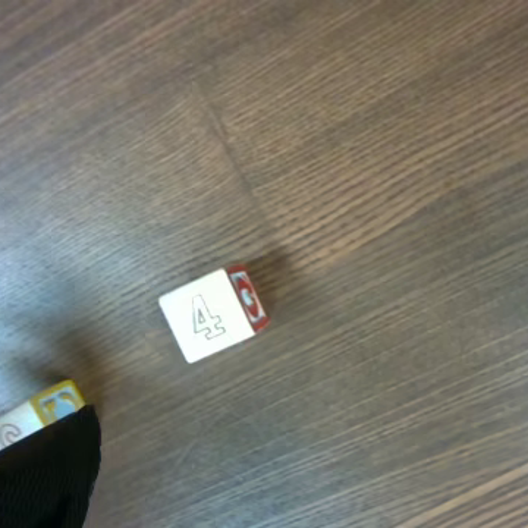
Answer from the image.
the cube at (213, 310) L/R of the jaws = Left
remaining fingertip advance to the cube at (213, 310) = 9cm
